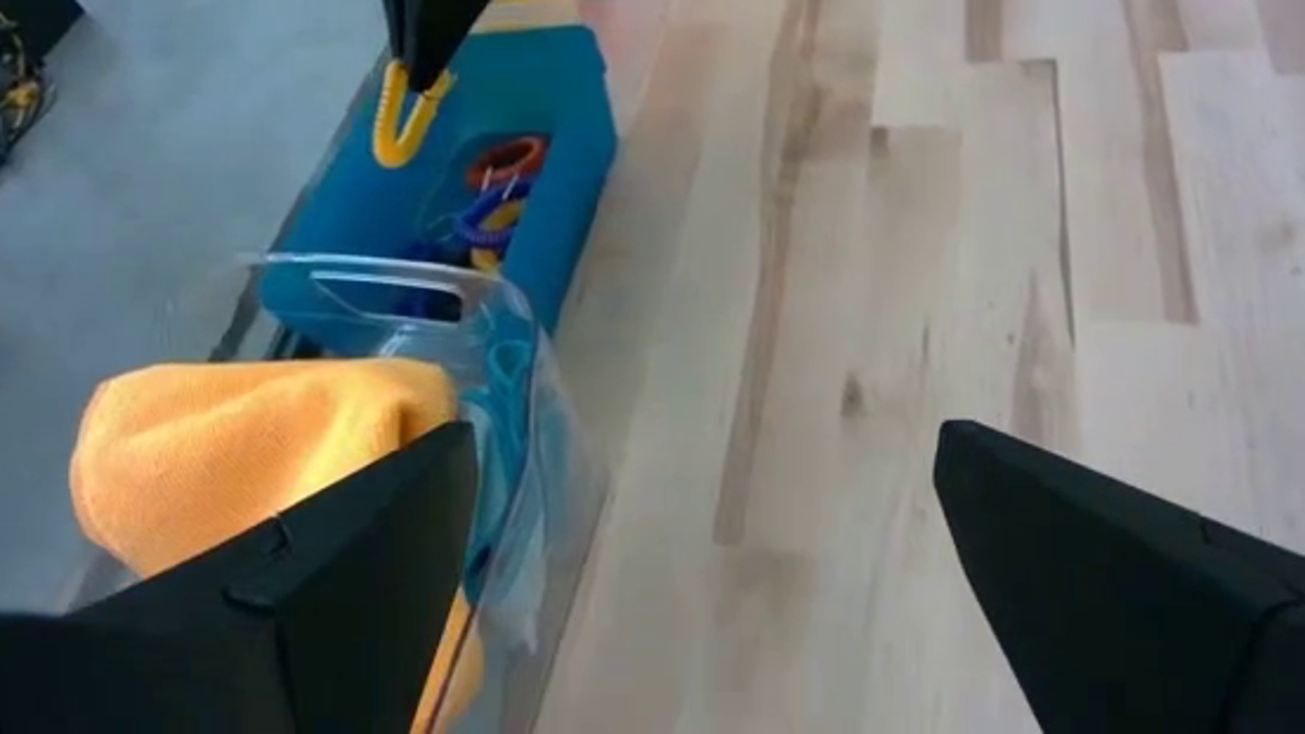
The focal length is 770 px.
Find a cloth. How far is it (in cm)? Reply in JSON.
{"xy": [213, 440], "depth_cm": 25.7}
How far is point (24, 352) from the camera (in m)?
1.898
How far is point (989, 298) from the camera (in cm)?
32.4
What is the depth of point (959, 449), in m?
0.101
